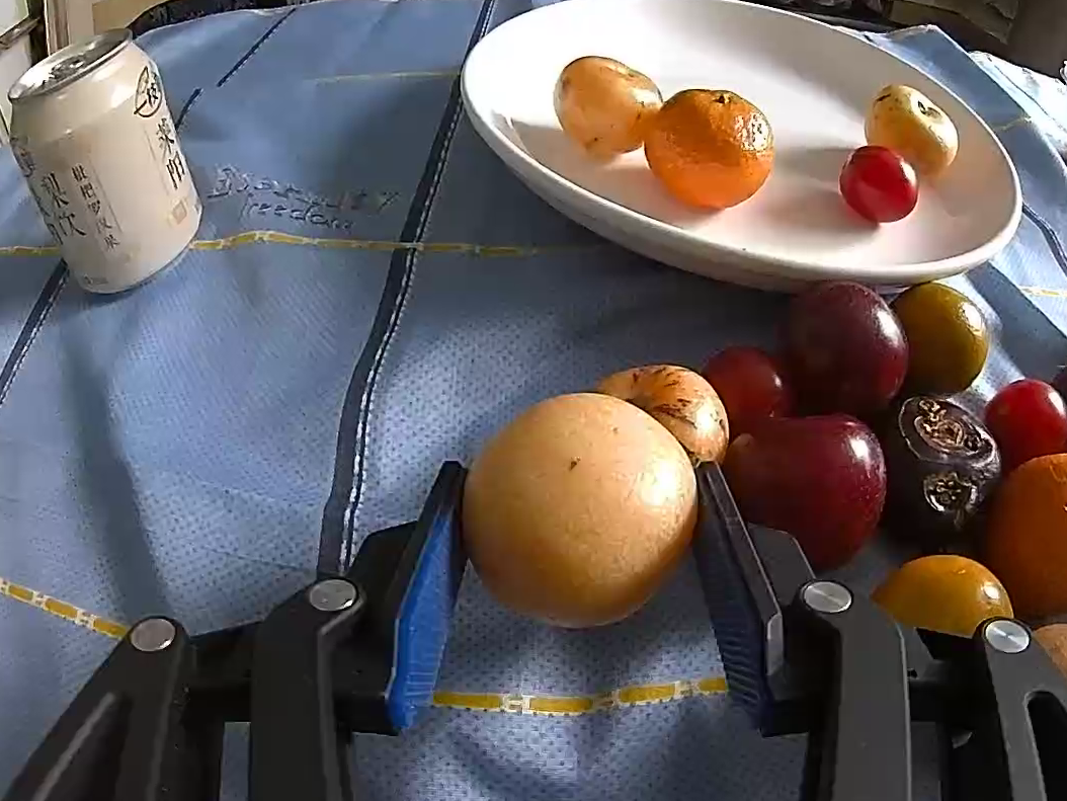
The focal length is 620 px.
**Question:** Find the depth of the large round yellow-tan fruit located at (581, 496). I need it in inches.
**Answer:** 3.9 in

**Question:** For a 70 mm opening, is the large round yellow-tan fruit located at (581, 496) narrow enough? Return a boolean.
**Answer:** true

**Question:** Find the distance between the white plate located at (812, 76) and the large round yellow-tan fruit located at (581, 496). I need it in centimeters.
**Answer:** 31.7 cm

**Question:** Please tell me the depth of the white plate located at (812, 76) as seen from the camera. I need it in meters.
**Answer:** 0.328 m

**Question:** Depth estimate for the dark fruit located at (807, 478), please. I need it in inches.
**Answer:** 5.0 in

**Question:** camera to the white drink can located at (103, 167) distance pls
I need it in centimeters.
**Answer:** 16.1 cm

